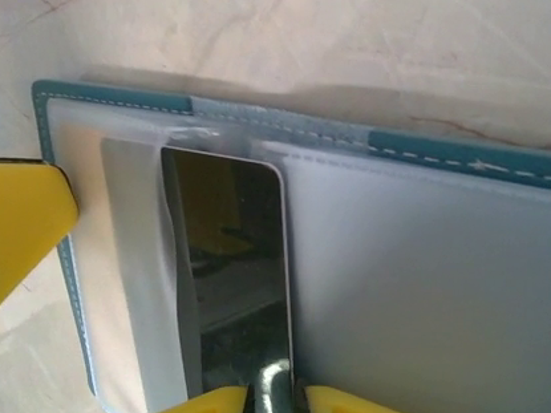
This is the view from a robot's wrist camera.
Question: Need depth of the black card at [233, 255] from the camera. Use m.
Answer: Somewhere near 0.104 m.

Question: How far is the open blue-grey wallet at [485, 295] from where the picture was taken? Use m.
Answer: It's roughly 0.075 m from the lens.

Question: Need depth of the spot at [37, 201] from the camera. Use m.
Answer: Approximately 0.118 m.

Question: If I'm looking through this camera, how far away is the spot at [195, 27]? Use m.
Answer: 0.102 m from the camera.

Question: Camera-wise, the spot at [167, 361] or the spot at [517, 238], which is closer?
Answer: It's the spot at [517, 238].

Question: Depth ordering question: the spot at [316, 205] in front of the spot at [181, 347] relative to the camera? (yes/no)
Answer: yes

